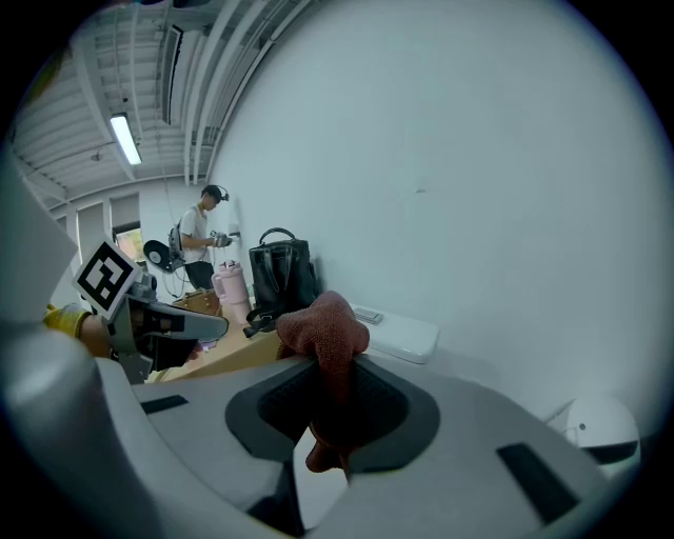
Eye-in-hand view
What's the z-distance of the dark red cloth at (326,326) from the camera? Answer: About 10.0 centimeters
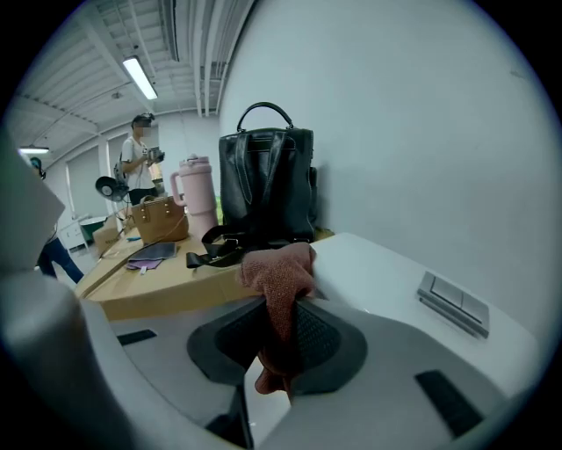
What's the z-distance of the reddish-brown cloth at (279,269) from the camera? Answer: About 10.2 centimeters
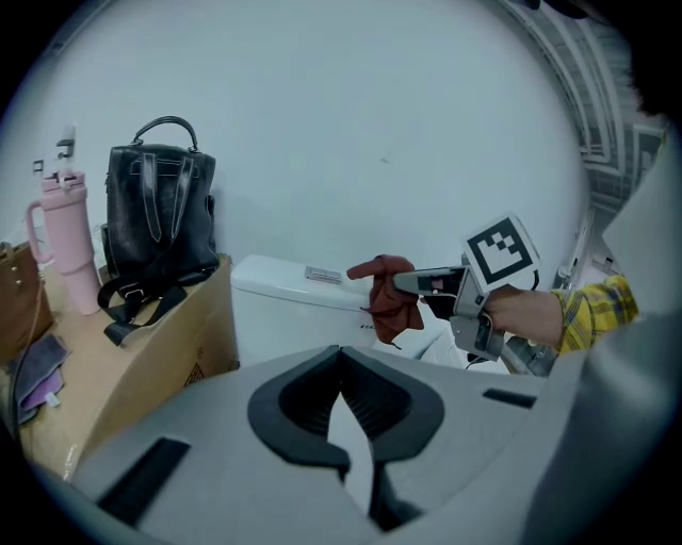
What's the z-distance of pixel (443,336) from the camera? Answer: About 68.5 centimeters
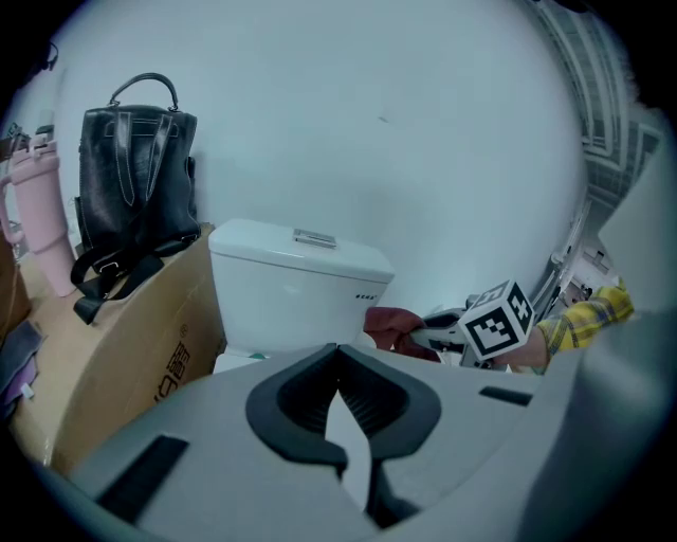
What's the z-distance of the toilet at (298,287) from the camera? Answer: About 28.7 centimeters
